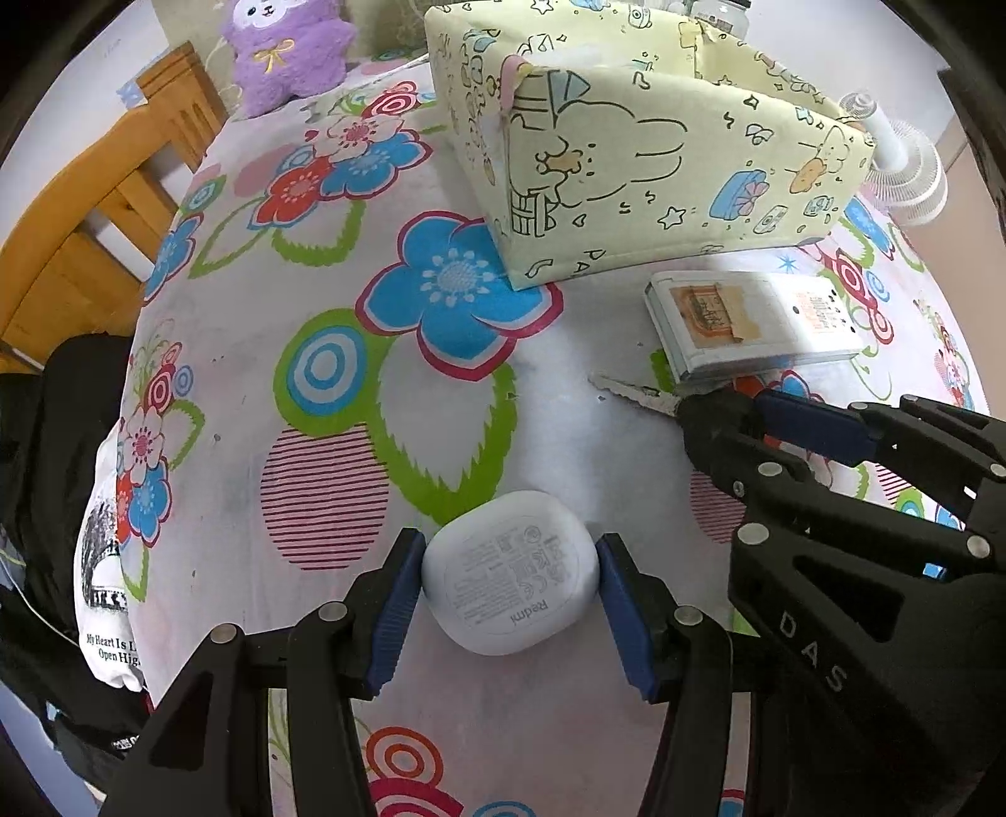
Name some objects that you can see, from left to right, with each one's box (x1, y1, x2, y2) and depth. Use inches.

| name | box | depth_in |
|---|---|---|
| white printed cloth | [116, 64, 987, 817] | 5.8 |
| white rectangular box | [645, 271, 862, 382] | 5.0 |

